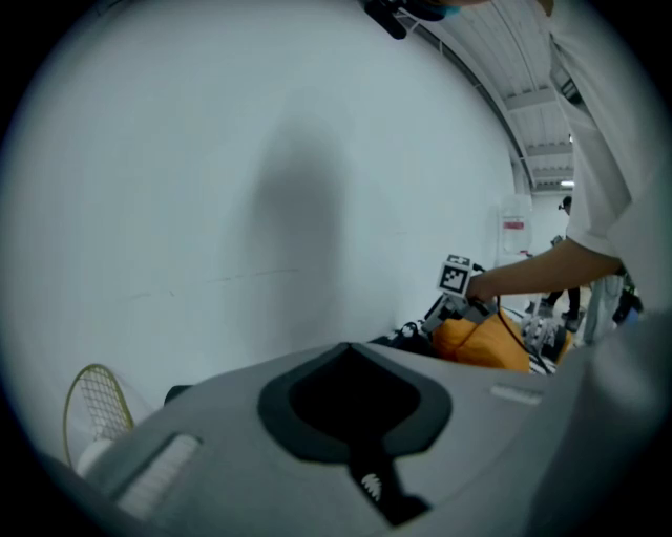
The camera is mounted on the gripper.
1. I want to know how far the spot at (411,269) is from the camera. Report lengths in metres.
0.613 m
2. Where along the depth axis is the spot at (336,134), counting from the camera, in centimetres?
41.1 cm
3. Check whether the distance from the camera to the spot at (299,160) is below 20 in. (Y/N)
Y
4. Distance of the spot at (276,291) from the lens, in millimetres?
392 mm
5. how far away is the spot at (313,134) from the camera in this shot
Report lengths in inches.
15.0 in
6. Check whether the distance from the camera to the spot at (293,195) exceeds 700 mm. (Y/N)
N
